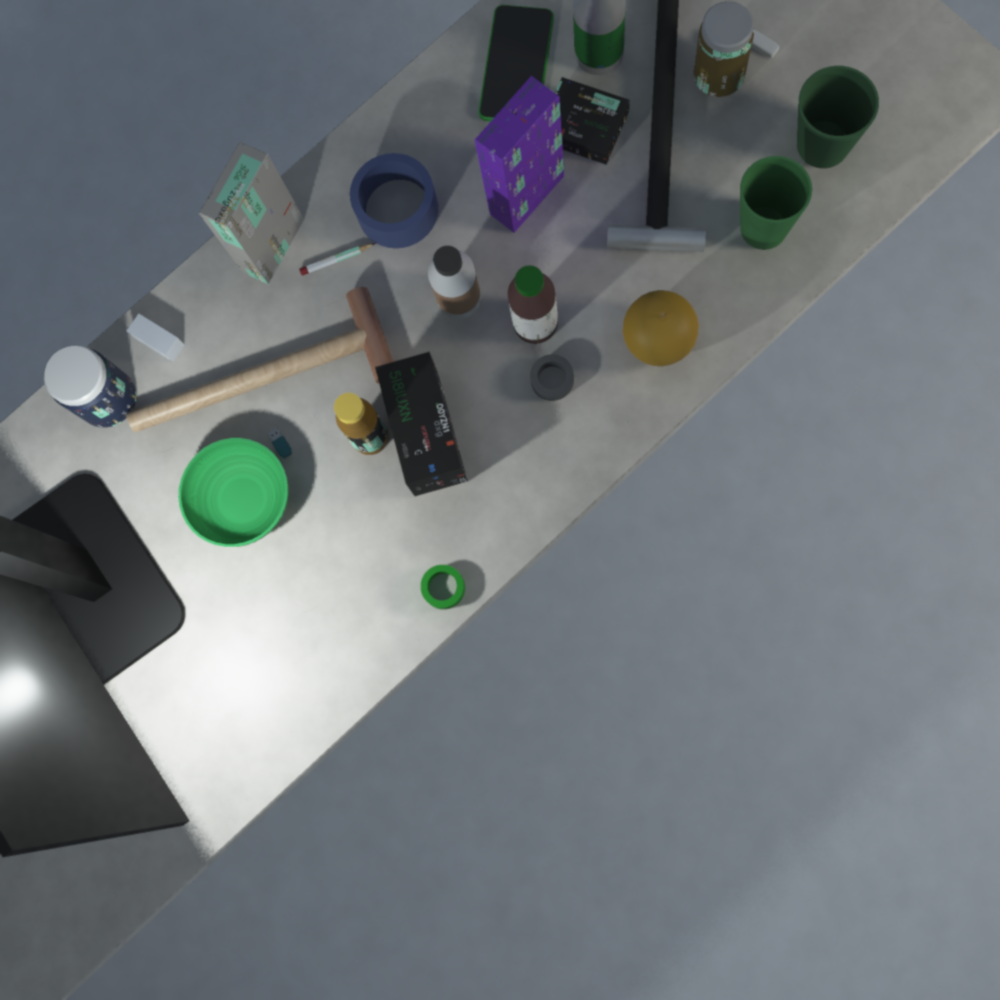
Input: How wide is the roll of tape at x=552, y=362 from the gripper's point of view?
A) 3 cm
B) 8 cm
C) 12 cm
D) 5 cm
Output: D
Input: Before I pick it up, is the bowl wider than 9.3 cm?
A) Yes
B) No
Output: A
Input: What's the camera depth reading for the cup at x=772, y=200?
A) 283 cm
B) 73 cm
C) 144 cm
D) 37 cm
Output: C
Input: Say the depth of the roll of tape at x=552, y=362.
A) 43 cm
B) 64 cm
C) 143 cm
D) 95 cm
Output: C
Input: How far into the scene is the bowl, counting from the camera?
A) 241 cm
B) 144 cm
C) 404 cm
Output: B
